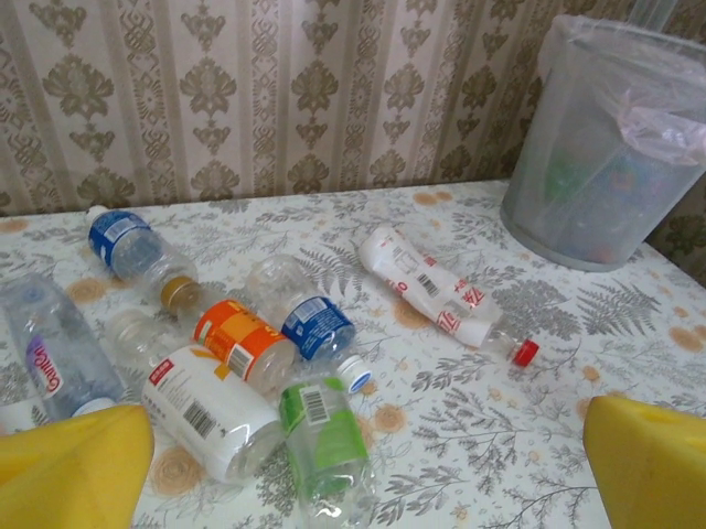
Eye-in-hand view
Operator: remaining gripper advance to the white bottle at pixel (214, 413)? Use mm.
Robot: The white bottle at pixel (214, 413): 165 millimeters.
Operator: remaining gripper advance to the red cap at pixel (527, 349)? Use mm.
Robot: The red cap at pixel (527, 349): 307 millimeters.
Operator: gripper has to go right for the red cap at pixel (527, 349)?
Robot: yes
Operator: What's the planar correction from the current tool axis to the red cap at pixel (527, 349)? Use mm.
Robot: Move 181 millimeters right and 212 millimeters down.
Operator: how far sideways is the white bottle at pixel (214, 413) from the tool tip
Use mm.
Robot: It comes to 107 millimeters left.
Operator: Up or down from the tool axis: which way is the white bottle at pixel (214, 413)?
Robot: Move down.
